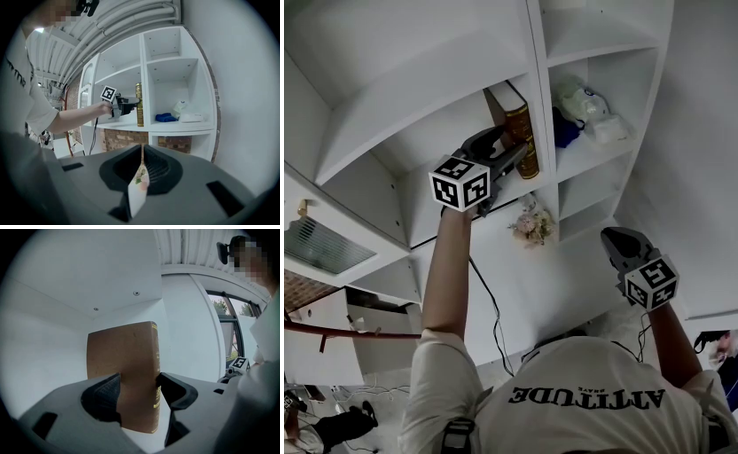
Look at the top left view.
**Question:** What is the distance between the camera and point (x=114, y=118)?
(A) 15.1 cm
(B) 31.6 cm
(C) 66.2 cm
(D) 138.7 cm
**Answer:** B

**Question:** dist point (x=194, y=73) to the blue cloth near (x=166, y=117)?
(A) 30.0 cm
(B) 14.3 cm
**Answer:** A

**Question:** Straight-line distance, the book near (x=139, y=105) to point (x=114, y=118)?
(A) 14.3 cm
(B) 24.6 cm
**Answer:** A

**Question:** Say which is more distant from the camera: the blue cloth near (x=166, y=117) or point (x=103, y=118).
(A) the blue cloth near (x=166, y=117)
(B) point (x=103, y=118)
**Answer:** B

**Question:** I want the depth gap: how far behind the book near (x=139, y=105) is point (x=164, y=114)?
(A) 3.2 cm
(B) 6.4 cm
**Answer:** B

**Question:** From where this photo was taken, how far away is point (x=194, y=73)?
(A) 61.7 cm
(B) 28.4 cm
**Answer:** B

